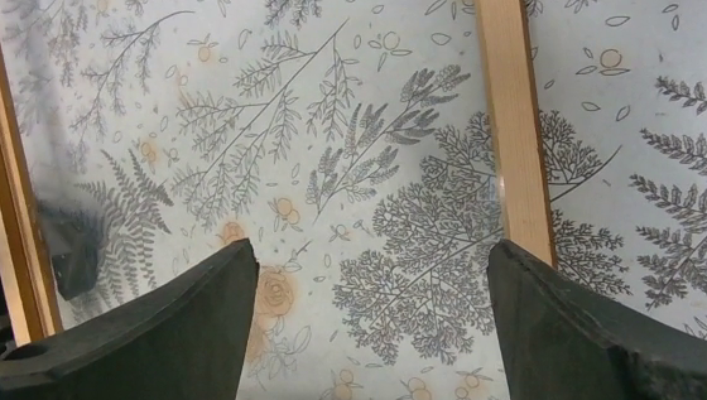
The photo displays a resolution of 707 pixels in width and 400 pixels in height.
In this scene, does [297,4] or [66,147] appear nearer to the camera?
[297,4]

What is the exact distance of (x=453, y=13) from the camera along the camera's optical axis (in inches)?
9.07

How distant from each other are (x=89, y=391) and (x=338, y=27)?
222mm

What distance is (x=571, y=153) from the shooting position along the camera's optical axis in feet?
0.713

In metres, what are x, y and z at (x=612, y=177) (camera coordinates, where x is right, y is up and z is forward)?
(0.103, 0.009, 0.211)

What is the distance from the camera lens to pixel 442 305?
26.0 cm

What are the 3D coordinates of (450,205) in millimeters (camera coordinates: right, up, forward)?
(44, -2, 249)

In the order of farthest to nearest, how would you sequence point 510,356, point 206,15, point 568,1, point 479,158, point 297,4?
point 206,15 → point 297,4 → point 479,158 → point 568,1 → point 510,356

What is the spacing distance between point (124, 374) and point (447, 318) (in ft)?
0.668

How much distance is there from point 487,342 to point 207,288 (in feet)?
0.581

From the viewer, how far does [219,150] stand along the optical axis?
1.030ft

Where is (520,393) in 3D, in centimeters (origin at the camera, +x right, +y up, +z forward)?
(3.6, -4.2, 11.7)

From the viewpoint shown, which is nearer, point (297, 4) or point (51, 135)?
point (297, 4)

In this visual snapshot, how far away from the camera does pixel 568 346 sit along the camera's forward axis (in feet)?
0.285

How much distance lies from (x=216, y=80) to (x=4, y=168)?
172 millimetres

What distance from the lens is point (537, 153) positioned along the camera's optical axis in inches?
8.59

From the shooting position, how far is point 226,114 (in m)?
0.306

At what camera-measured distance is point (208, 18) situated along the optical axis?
299 mm

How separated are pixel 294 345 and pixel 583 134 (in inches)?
7.59

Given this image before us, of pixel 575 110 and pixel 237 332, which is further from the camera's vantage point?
pixel 575 110

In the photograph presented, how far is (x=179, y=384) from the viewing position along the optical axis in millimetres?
94

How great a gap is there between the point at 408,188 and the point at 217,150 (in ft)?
0.394

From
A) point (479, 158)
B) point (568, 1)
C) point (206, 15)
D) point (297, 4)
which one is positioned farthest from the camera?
point (206, 15)
